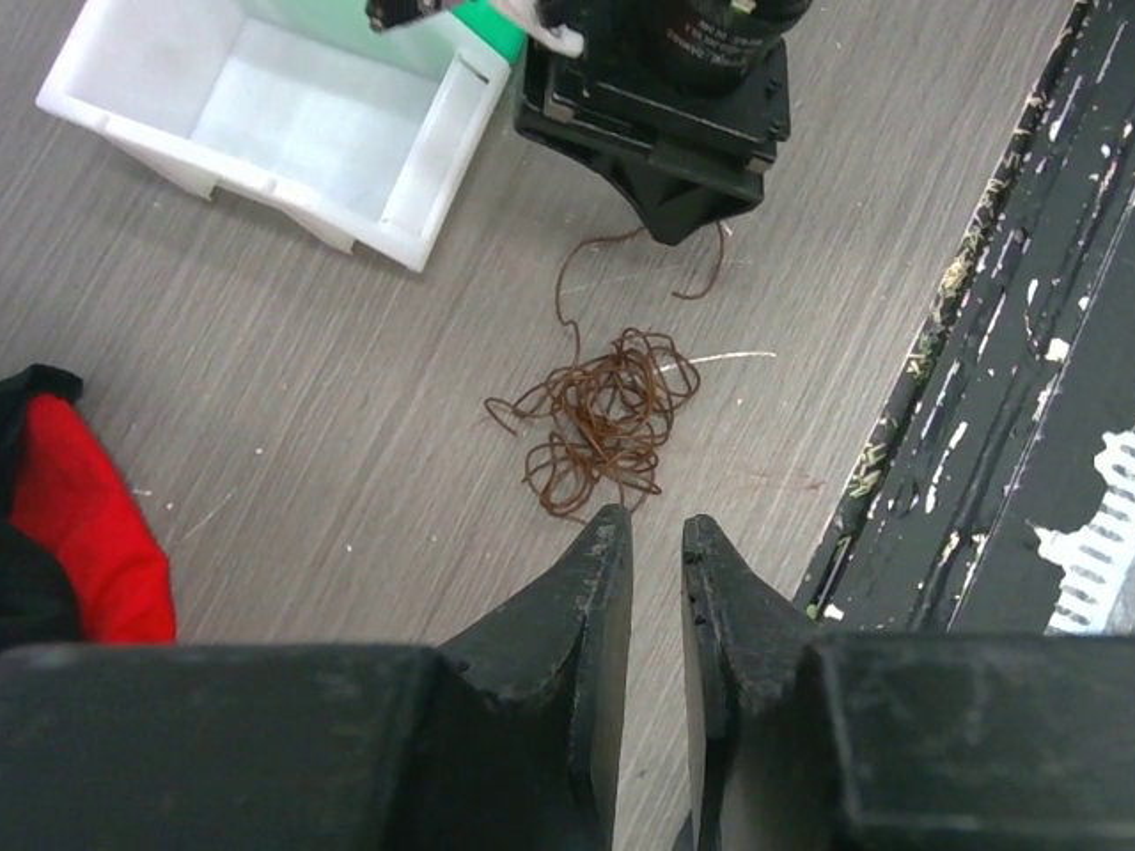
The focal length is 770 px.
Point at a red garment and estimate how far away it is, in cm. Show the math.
Position in the image: (77, 515)
Opposite edges: (51, 554), (134, 500)
Apparent size = sqrt((134 - 51)^2 + (554 - 500)^2) = 99 px
Real size: about 4.8 cm
Depth = focal length * real size / apparent size = 770 * 4.8 / 99 = 37.3 cm
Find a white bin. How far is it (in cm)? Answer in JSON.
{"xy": [302, 110], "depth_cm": 43.0}
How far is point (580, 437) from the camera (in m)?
0.402
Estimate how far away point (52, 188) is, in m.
0.432
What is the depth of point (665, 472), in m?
0.398
